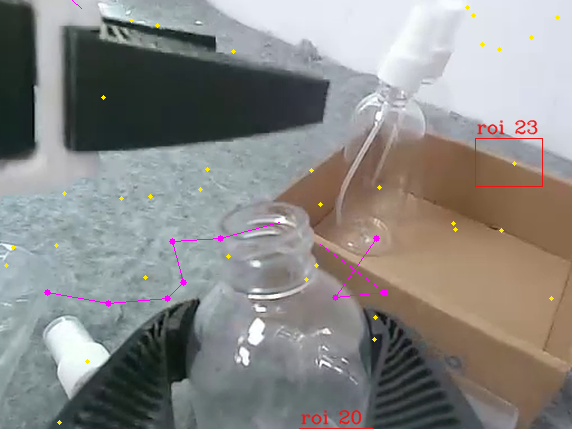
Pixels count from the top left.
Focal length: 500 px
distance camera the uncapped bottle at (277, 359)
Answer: 4.3 inches
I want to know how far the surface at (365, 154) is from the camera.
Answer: 11.3 inches
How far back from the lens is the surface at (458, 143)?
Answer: 13.2 inches
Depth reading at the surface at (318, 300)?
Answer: 4.5 inches
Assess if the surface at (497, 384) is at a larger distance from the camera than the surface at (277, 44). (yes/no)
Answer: no
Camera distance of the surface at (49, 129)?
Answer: 3.8 inches
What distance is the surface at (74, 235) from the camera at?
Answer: 12.3 inches
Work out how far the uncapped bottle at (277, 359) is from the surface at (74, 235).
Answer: 9.5 inches
